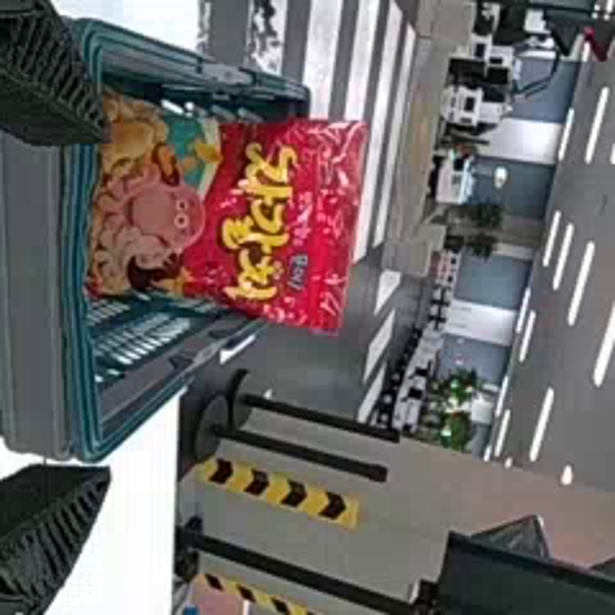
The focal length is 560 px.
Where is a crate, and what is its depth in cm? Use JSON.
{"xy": [39, 365], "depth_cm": 24.9}
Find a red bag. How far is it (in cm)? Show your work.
Location: (224, 211)
Edge pixels: (215, 298), (236, 123)
Apparent span = sqrt((236 - 215)^2 + (298 - 123)^2) = 176 px
True span ≈ 14.2 cm
Depth = focal length * true span / apparent span = 560 * 14.2 / 176 = 45.2 cm
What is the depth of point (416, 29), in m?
5.731
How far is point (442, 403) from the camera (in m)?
10.493
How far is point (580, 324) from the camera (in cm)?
767.9
